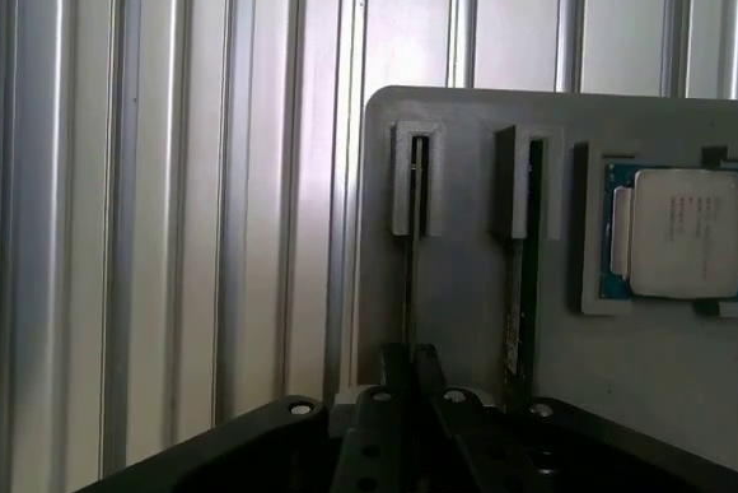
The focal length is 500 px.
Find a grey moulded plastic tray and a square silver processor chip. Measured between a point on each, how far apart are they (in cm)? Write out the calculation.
Grey moulded plastic tray: at (680, 371), depth ≈ 17.7 cm
Square silver processor chip: at (689, 212), depth ≈ 16.2 cm
Difference in the image plane ≈ 5.7 cm
Depth difference = 17.7 - 16.2 = 1.5 cm
Total distance = √(difference in the image plane² + depth difference²) = √(5.7² + 1.5²) = 5.9 cm
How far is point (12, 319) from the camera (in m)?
0.175
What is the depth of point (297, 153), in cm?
17.9
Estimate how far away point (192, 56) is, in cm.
17.7
